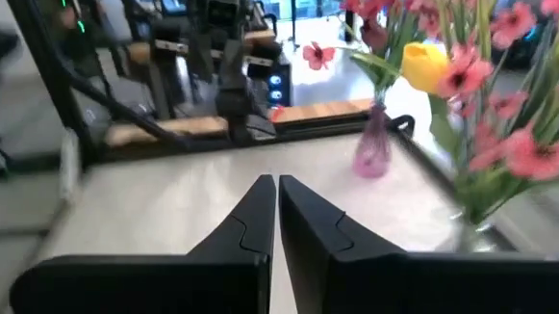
Operator: Does the yellow bud seen at (x=425, y=60) surpass 10 mm in width? (yes/no)
Robot: yes
Operator: Along the viewing direction, how far away is the purple vase in mm?
Robot: about 641 mm
Operator: Checking: how far is the blossom seen at (x=318, y=55) from my camera right now in mm?
Robot: about 335 mm
